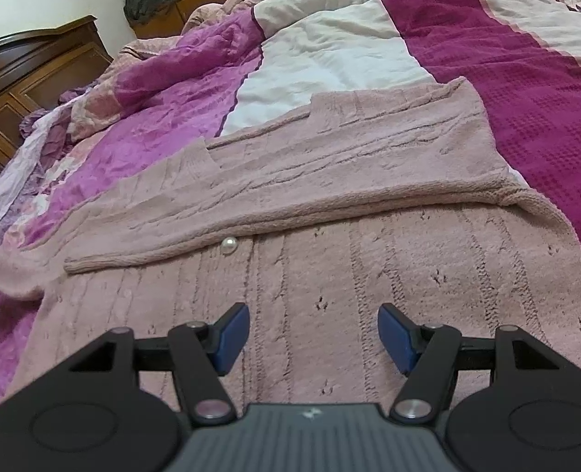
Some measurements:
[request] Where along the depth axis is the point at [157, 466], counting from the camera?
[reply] approx. 4.1cm
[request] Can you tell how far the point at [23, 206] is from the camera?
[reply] approx. 63.1cm
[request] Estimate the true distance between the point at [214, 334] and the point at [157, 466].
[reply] approx. 5.8cm
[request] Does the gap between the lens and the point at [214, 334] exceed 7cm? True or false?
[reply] true
